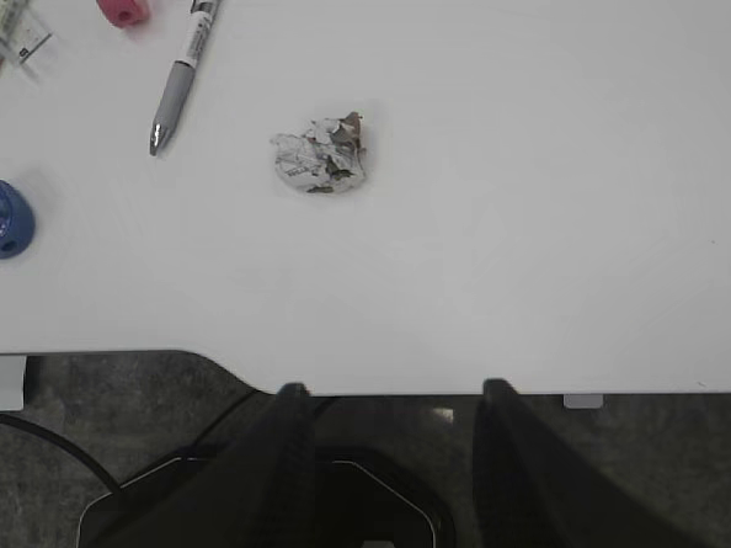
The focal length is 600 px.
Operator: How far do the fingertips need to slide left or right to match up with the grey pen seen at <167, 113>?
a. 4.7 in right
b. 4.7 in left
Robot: b.
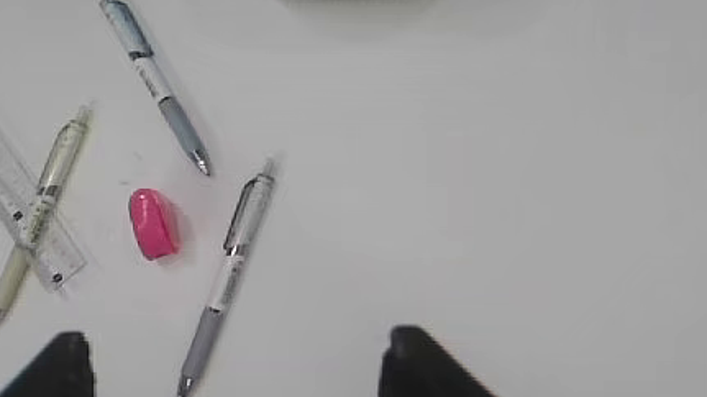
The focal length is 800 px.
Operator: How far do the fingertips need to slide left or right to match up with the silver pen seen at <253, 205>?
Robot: 0.7 in right
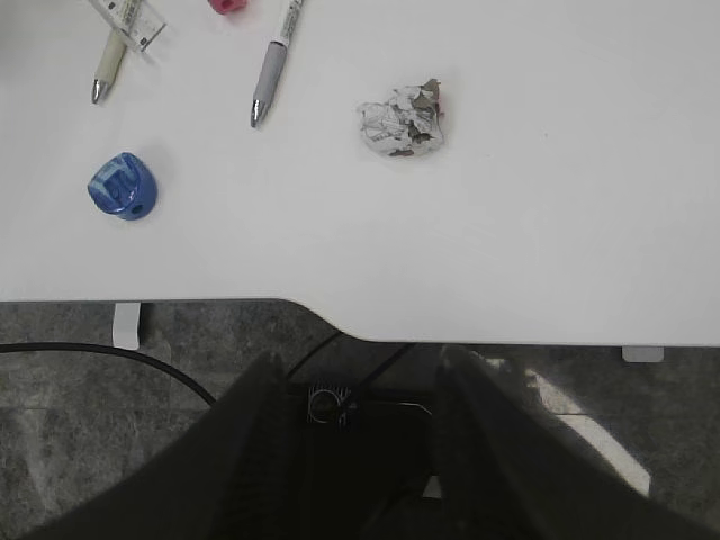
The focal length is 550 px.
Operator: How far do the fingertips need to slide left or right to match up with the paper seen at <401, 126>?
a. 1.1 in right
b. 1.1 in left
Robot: a.
